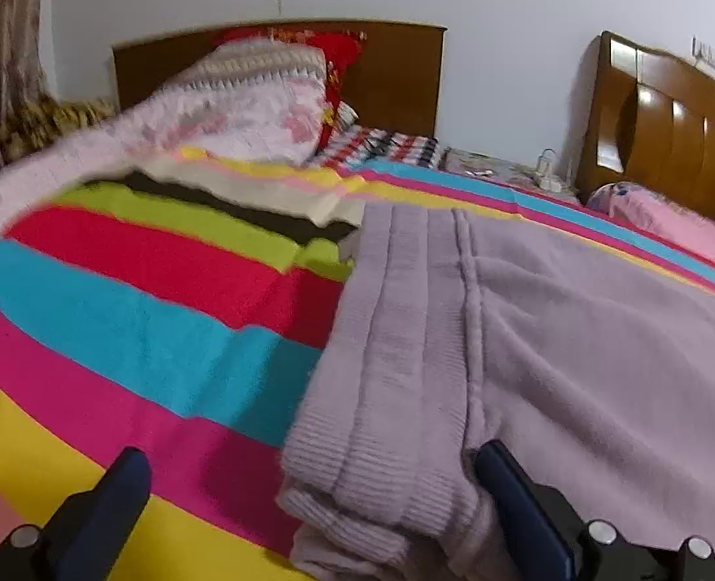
Depth reading at the wooden headboard at pixel (401, 71)? -> About 1395 millimeters.
Camera-to-point at (272, 238) range? -> About 300 millimeters.
Based on this photo, what's the distance between the lilac pants at pixel (565, 381) and the striped bedspread at pixel (131, 315)? -> About 222 millimeters.
Please report the distance between the lens and the striped bedspread at pixel (131, 315). -> About 211 millimeters.
Is the point at (19, 414) out past 300 millimeters from the camera? -> No.
Compute the depth of the lilac pants at pixel (565, 381) in camera coordinates. -> About 121 millimeters.
